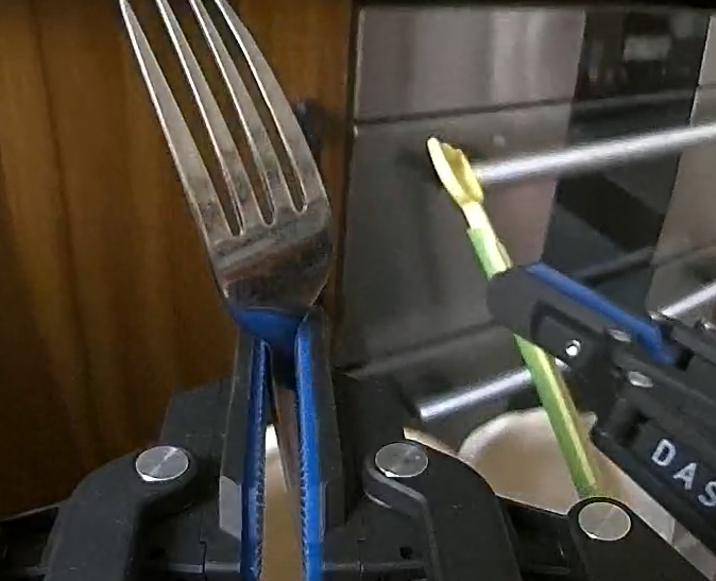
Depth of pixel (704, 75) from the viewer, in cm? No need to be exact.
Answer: 57 cm
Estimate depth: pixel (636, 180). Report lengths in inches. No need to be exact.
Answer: 23 in
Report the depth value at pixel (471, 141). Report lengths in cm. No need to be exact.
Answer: 47 cm
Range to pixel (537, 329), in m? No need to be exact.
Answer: 0.19 m
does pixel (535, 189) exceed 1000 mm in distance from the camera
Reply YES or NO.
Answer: NO
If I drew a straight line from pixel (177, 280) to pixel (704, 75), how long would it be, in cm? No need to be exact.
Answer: 53 cm
